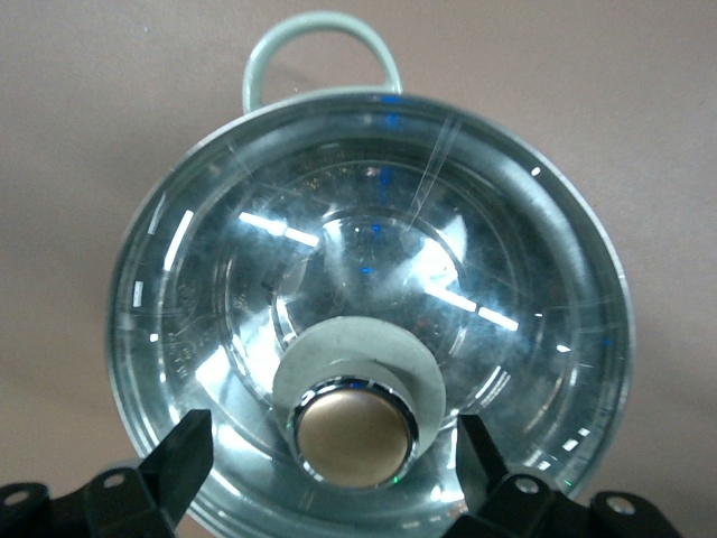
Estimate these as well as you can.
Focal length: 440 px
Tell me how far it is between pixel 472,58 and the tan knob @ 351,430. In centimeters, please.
25.9 centimeters
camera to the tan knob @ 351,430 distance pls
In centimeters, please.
14.0 centimeters
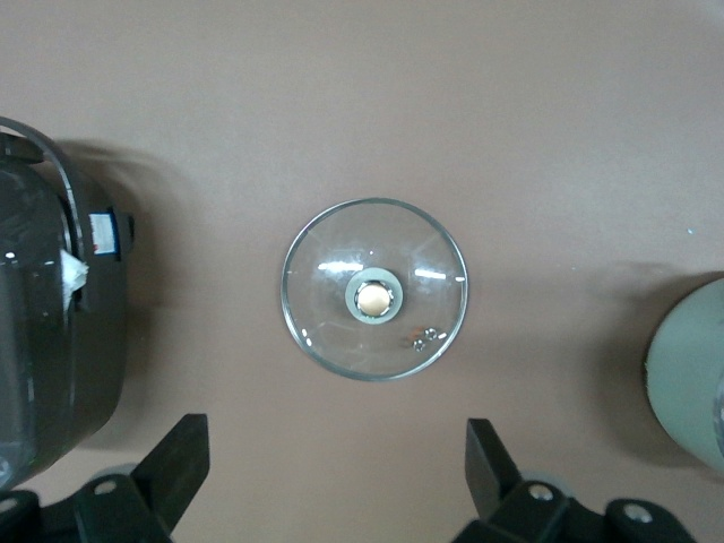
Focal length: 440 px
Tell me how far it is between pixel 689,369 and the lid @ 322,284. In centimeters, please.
43.7 centimeters
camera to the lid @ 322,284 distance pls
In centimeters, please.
57.4 centimeters
